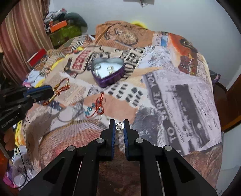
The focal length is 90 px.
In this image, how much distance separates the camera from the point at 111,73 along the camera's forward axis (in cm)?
23.9

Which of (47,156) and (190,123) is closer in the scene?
(47,156)

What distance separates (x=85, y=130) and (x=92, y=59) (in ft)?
0.90

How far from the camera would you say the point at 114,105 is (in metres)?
0.17

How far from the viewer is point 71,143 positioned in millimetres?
118

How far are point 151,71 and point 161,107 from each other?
0.11m

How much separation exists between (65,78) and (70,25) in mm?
1484

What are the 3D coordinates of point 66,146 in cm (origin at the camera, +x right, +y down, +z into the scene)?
(-7.6, 7.1, 11.2)

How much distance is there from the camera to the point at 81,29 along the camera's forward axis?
1.27m

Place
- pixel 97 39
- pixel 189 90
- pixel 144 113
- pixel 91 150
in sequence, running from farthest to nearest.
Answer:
pixel 97 39, pixel 189 90, pixel 144 113, pixel 91 150

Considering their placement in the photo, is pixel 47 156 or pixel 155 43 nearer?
pixel 47 156

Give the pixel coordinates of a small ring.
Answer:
(118, 125)

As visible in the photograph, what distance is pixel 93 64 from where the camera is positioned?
0.26 meters

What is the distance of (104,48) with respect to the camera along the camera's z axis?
46.6cm

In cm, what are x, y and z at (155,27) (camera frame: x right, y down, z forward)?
(51.7, -99.8, 91.0)

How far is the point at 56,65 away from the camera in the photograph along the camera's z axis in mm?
341

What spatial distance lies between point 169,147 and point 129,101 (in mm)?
115

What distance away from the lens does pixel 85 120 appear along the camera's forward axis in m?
0.15
